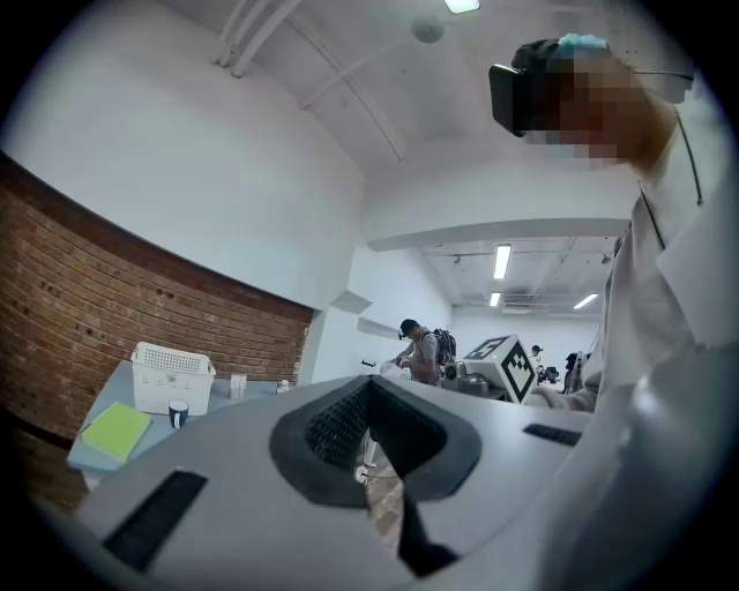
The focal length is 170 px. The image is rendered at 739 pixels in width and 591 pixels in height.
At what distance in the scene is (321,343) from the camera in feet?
4.53

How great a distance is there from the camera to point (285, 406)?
6.5 centimetres

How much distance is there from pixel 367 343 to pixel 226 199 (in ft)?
6.51

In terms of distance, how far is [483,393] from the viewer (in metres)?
0.14

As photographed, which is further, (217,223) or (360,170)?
(360,170)

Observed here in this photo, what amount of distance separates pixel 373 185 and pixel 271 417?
2275 millimetres

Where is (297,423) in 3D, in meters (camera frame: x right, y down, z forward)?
(-0.028, 0.050, 0.055)

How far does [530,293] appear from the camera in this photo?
13.236 ft

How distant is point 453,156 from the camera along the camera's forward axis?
1.39 metres

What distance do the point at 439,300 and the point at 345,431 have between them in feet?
15.84

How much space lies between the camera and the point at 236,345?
0.99m

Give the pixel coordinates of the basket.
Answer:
[172,376]

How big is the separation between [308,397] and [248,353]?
4.432ft

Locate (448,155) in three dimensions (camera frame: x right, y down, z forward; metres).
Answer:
(0.811, -1.425, 1.428)

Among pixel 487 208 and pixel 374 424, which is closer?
pixel 374 424

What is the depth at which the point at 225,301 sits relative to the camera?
950 mm

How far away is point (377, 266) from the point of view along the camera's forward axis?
1754 mm

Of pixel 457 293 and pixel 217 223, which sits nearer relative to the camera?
pixel 217 223
